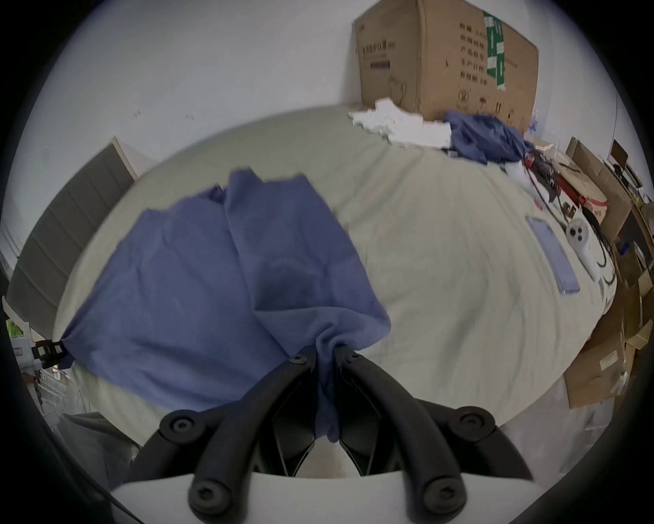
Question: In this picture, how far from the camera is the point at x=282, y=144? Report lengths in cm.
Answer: 43.2 cm.

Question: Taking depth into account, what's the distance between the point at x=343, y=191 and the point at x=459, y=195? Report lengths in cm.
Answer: 18.3 cm.

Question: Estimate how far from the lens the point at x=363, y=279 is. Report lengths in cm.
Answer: 16.8 cm.

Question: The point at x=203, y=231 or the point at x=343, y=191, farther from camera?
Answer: The point at x=343, y=191.

